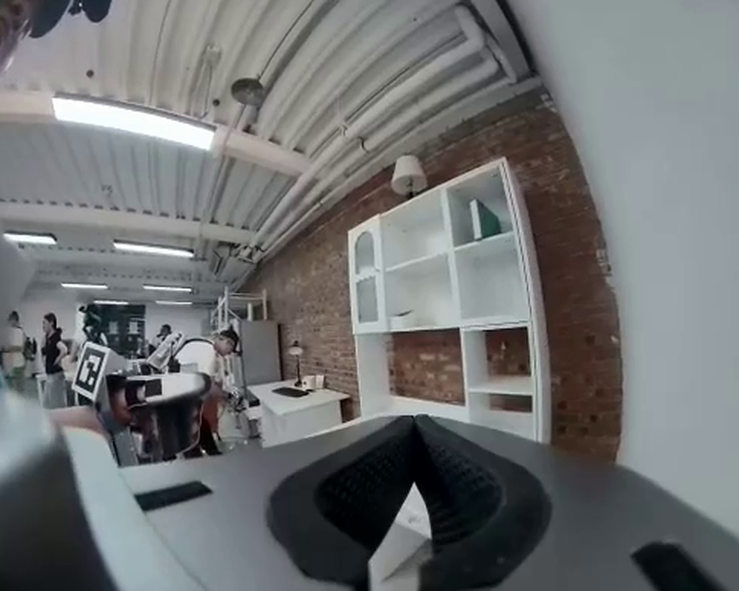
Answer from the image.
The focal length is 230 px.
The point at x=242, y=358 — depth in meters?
2.740
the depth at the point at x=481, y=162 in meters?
1.102
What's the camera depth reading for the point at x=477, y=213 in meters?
0.795
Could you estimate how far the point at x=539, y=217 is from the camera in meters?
0.861
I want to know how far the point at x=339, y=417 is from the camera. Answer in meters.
1.787
